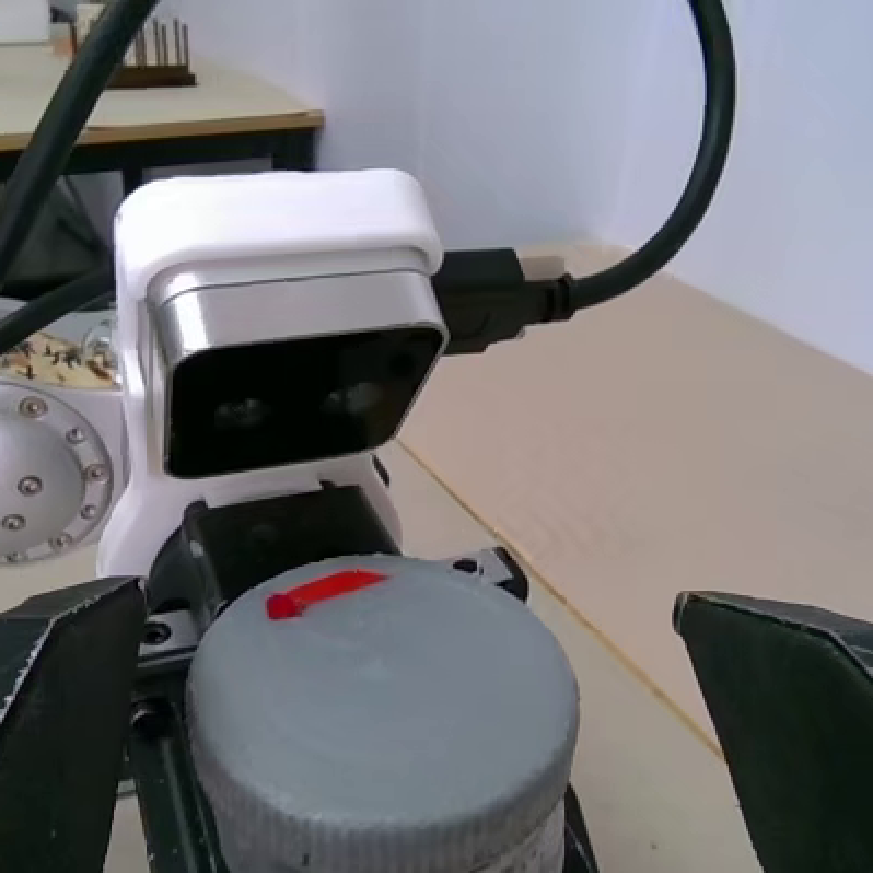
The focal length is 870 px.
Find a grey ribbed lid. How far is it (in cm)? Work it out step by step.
Location: (383, 738)
Edge pixels: (191, 722), (576, 722)
Apparent size = 576 - 191 = 385 px
Actual size ≈ 4.4 cm
Depth = focal length * actual size / apparent size = 870 * 4.4 / 385 = 9.9 cm
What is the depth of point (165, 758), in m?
0.13
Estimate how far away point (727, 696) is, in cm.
9.3
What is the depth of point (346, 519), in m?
0.16
